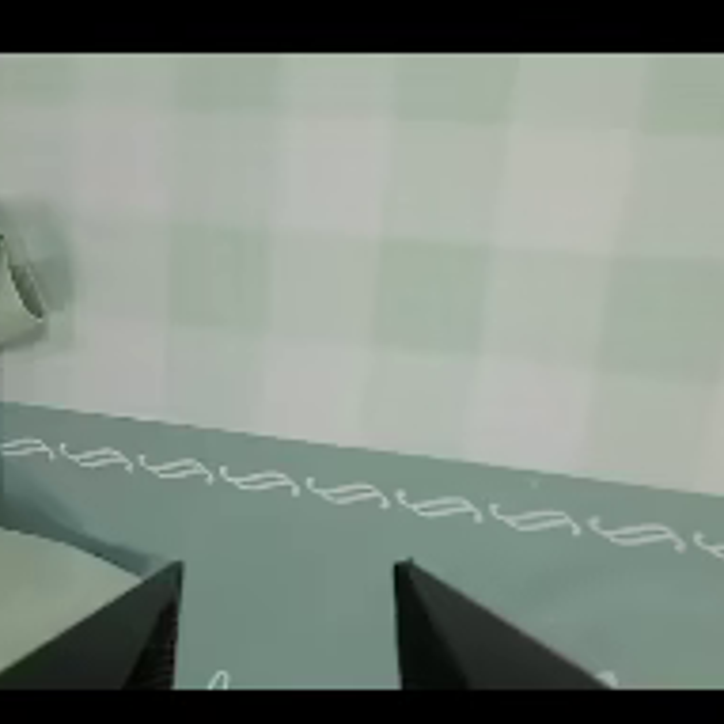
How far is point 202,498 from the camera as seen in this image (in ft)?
1.142

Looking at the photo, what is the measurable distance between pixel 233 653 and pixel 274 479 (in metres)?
0.080

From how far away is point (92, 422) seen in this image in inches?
13.84

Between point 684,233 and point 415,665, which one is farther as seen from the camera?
point 684,233

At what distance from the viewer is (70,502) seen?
358mm

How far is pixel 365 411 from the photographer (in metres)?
0.333

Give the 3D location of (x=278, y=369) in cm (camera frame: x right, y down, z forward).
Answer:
(-3.2, 0.3, 33.5)

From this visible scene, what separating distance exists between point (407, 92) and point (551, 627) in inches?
8.04

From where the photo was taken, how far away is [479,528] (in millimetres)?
333

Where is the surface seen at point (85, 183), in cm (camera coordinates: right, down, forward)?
(-10.7, -6.9, 33.4)

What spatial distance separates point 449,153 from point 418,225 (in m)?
0.026

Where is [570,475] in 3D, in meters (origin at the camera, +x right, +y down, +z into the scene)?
(0.076, 0.042, 0.327)

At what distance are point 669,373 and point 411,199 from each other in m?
0.108

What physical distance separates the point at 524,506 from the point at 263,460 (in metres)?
0.102

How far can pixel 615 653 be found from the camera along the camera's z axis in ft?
1.091

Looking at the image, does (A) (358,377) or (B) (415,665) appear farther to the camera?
(A) (358,377)

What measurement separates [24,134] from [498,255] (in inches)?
7.35

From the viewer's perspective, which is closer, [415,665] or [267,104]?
[415,665]

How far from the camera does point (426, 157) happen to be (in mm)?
313

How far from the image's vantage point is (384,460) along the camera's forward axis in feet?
1.096

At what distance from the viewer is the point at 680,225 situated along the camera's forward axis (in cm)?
30.5
